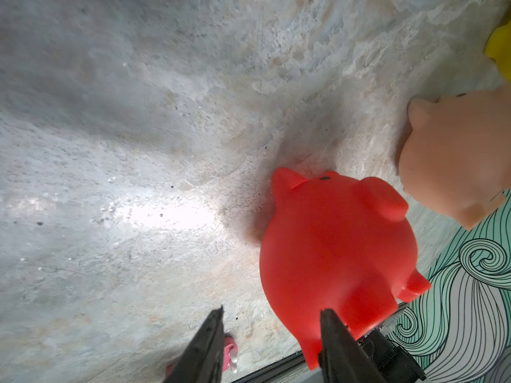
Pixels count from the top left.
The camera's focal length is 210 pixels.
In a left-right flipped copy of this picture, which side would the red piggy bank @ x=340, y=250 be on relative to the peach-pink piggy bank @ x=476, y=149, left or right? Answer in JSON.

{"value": "right"}

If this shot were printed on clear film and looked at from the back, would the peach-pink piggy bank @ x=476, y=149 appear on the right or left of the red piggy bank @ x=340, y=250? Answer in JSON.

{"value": "left"}

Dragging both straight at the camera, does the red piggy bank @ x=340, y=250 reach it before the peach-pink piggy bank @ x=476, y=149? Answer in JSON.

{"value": "yes"}

